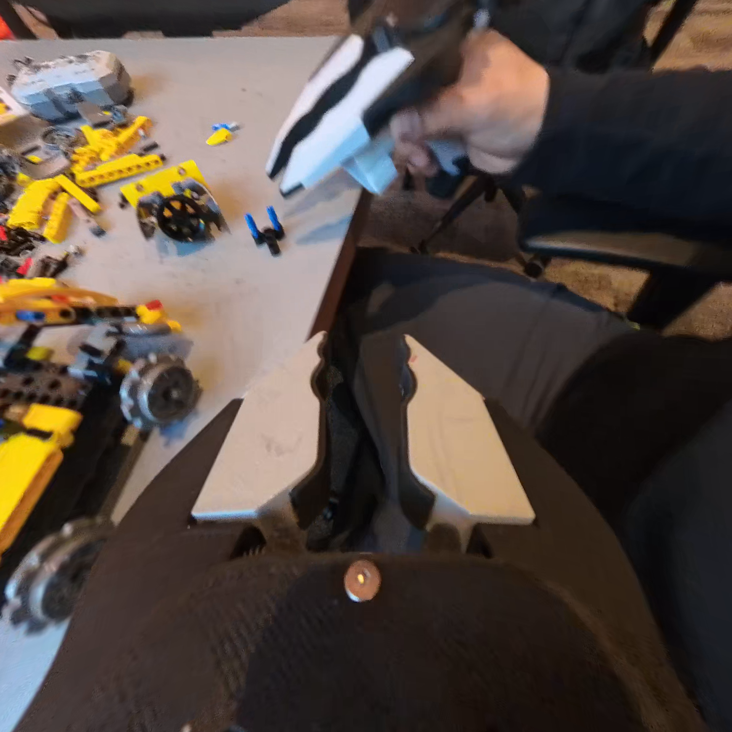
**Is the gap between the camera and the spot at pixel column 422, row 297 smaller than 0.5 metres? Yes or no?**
Yes.

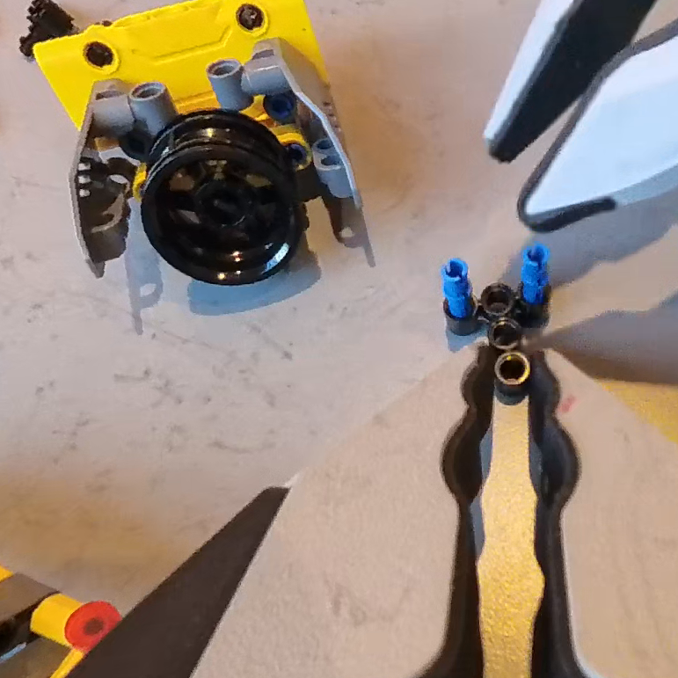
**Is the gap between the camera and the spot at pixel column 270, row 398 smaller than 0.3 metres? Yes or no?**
Yes.

